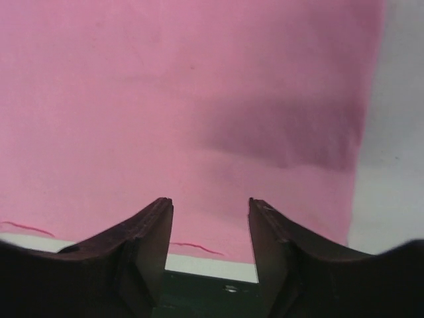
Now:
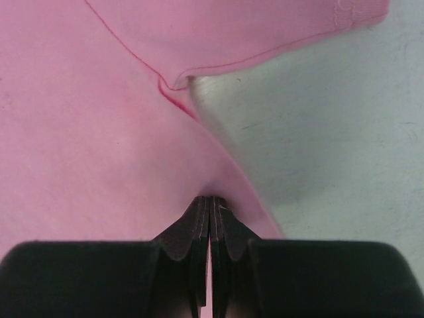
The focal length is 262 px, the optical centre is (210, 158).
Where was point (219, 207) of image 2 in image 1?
on the gripper
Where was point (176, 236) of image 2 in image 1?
on the gripper
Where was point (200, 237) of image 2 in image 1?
on the gripper
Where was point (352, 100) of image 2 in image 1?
out of view
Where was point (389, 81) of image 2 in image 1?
out of view
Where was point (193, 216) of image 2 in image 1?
on the gripper
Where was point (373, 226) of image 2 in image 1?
out of view
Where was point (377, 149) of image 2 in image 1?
out of view
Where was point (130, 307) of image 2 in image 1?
on the gripper
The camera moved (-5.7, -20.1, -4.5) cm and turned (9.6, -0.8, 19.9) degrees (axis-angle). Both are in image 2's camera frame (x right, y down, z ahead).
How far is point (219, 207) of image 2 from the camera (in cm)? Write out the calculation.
In image 1: it moves with the camera, so can't triangulate
Depth ≈ 11.8 cm
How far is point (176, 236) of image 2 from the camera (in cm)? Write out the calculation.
In image 1: it moves with the camera, so can't triangulate
Depth ≈ 8.4 cm
